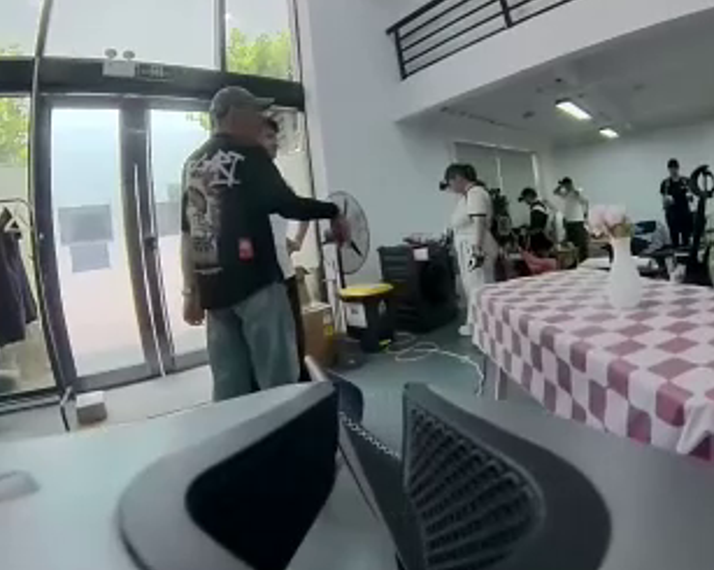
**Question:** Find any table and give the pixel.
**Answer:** (675,350)

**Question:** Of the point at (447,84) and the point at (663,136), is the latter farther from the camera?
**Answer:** yes

